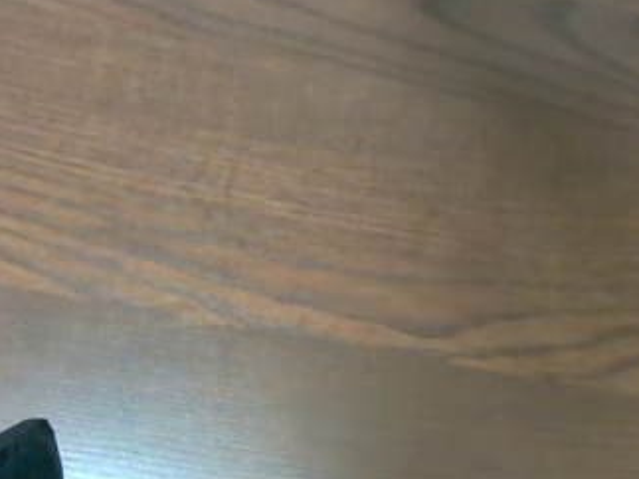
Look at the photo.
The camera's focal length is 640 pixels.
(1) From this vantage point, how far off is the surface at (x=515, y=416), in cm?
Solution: approx. 42.7 centimetres
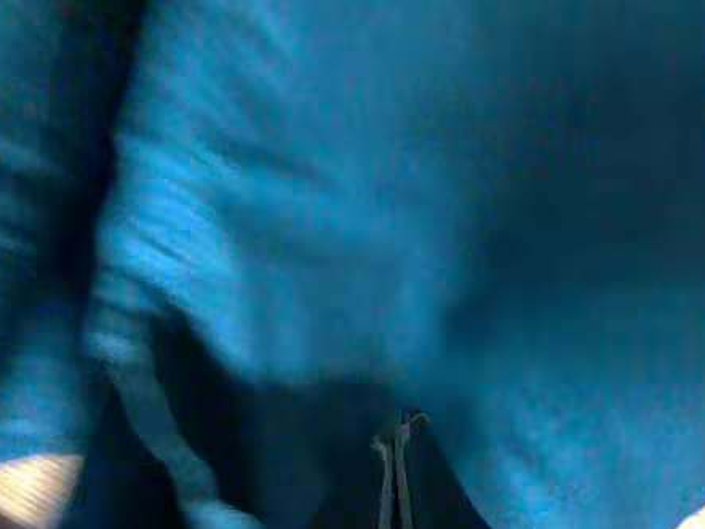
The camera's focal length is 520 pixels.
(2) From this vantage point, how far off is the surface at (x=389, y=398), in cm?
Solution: approx. 18.9 centimetres
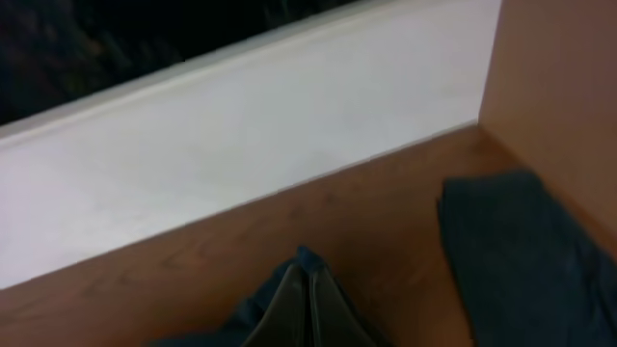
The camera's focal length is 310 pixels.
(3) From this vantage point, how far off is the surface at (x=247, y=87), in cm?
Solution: approx. 63.2 centimetres
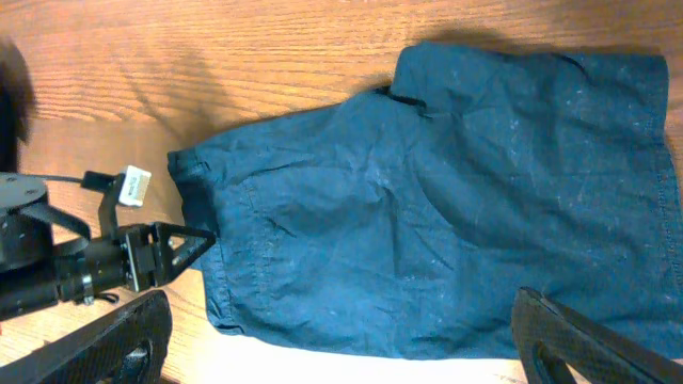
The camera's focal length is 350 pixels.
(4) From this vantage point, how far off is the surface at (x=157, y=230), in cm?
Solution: approx. 35.8 centimetres
